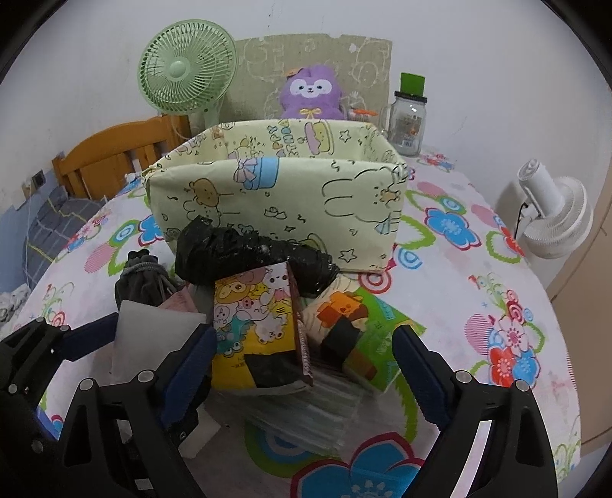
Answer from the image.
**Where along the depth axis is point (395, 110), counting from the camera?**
~38.6 centimetres.

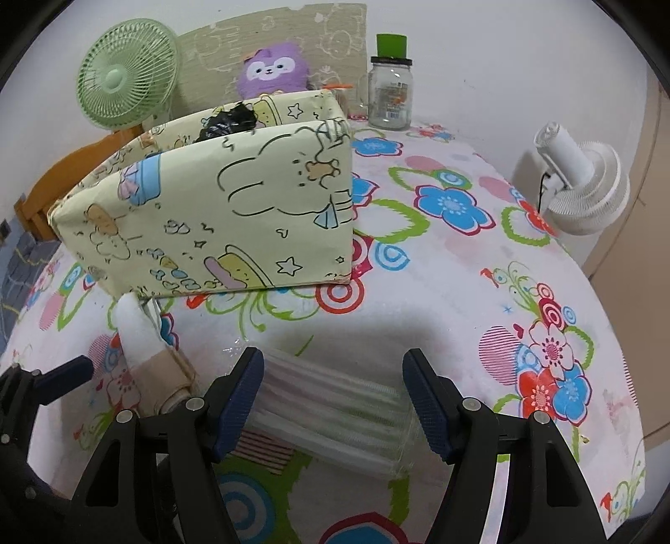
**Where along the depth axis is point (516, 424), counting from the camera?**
~6.1 centimetres.

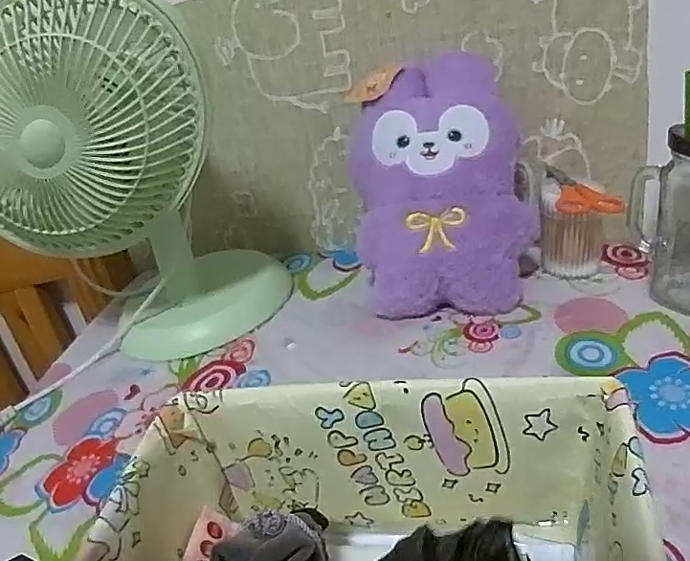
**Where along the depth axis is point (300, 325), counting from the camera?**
~48.9 centimetres.

